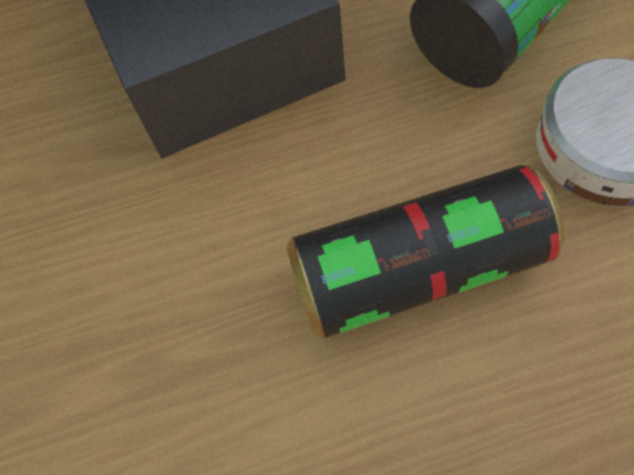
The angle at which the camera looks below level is 64 deg.
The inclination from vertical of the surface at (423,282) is 32 deg.
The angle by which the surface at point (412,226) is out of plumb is 85 deg.
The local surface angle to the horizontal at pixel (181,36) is 0 deg.
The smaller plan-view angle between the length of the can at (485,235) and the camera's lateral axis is 17 deg.
